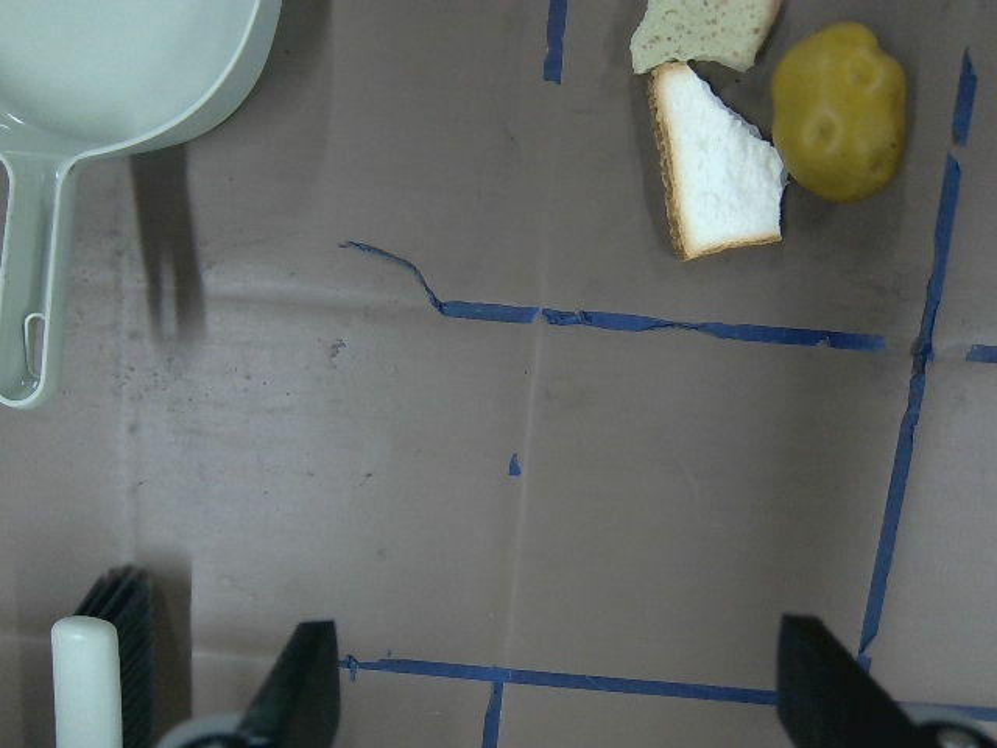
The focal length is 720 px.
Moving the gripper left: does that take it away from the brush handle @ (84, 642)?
no
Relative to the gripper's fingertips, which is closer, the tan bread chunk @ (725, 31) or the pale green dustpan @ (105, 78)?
the tan bread chunk
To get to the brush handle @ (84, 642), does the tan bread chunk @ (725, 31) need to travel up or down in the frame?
down
